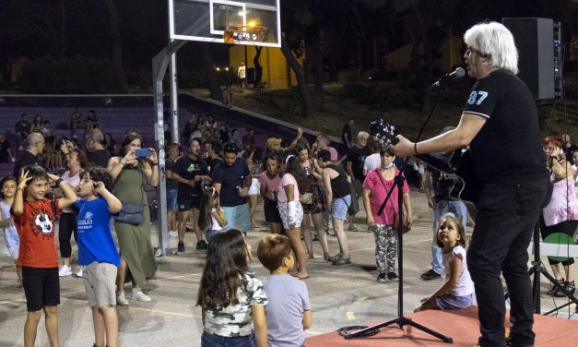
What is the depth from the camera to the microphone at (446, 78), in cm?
548.8
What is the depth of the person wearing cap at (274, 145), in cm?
1445.3
